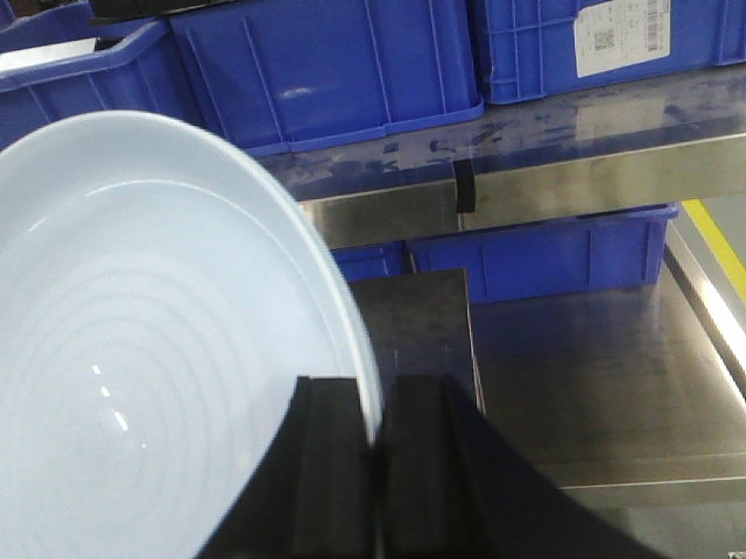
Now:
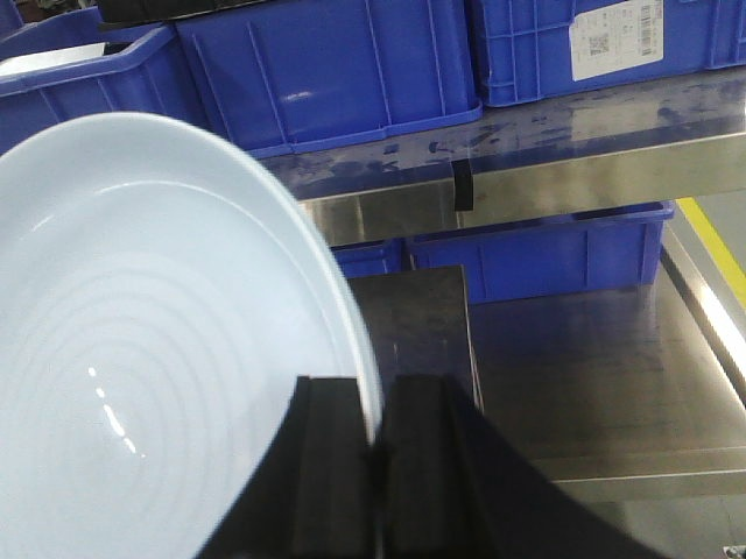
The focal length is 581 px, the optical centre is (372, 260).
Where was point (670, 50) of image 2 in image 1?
[677, 46]
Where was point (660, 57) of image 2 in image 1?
[667, 53]
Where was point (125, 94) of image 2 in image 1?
[117, 92]
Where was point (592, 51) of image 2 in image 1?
[597, 47]
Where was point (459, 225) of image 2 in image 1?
[461, 227]
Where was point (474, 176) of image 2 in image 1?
[477, 177]
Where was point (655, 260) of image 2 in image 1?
[659, 259]
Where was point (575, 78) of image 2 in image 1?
[579, 75]
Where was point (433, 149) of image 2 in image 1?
[433, 148]
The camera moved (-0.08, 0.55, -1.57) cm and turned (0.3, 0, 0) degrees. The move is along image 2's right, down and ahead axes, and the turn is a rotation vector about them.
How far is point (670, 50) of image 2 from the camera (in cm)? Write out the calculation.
In image 1: (677, 46)
Lens distortion: small
With the camera's turn undone = (677, 46) rotated by (-0.3, 0, 0) degrees = (676, 49)
Parallax in x = 676 - 670 = 6 px, too small to triangulate
Depth by eye ≈ 62.5 cm
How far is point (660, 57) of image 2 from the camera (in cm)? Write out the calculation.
In image 1: (667, 53)
Lens distortion: small
With the camera's turn undone = (667, 53) rotated by (-0.3, 0, 0) degrees = (666, 56)
Parallax in x = 666 - 660 = 6 px, too small to triangulate
Depth by eye ≈ 62.7 cm
